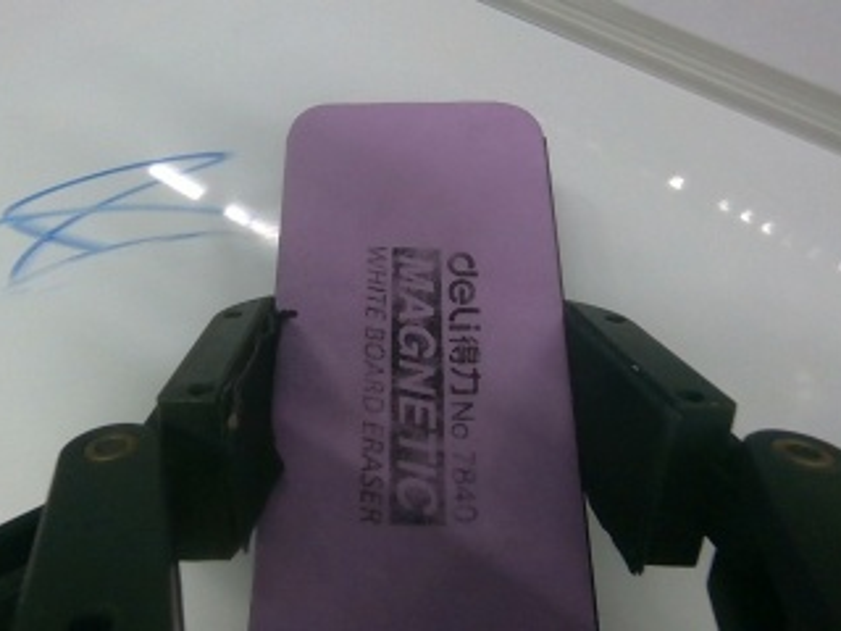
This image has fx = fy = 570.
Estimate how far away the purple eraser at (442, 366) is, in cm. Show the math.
Actual size ≈ 4.3 cm
Endpoints: (277, 366), (566, 366)
Size in pixels = 566 − 277 = 289 px
Depth = focal length × actual size ÷ size in pixels = 570 × 4.3 ÷ 289 = 8.5 cm
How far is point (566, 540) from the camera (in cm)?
7.8
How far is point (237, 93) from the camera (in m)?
0.15
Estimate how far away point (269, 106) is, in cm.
14.6
